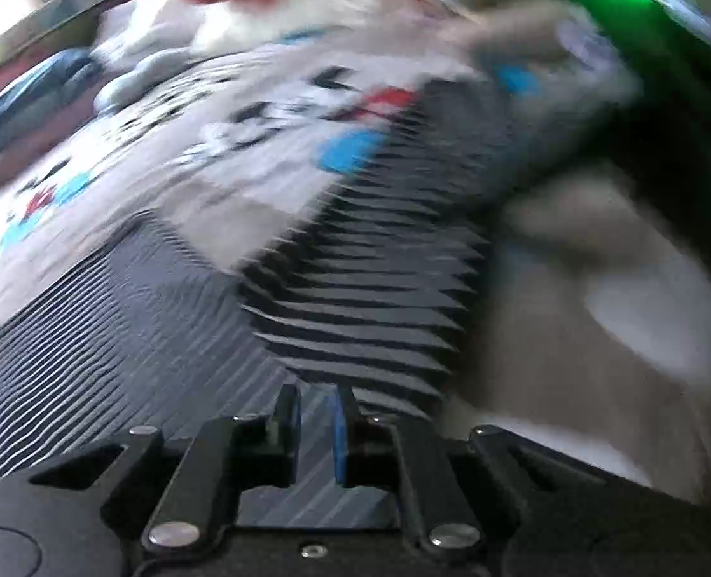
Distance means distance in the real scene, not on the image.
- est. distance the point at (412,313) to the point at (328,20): 69.5 cm
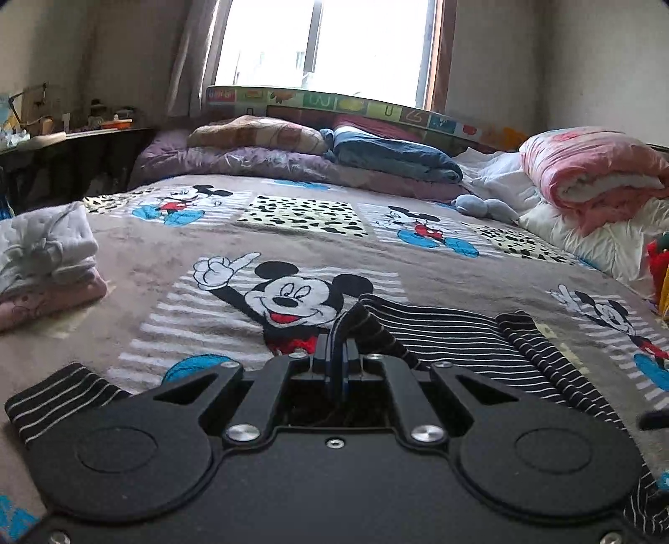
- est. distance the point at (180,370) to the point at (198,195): 66.5 cm
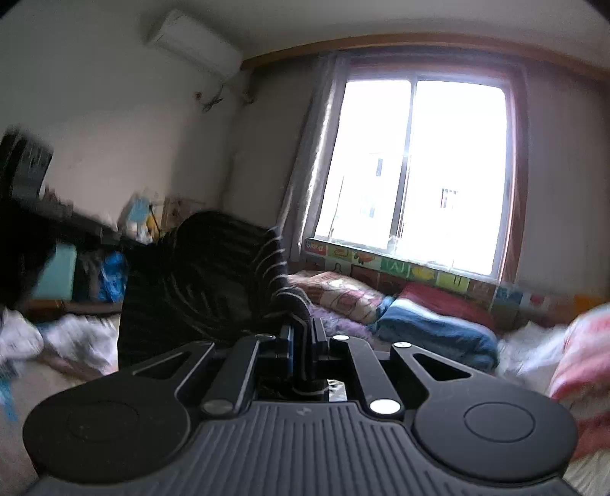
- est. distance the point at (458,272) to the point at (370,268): 51.3 cm
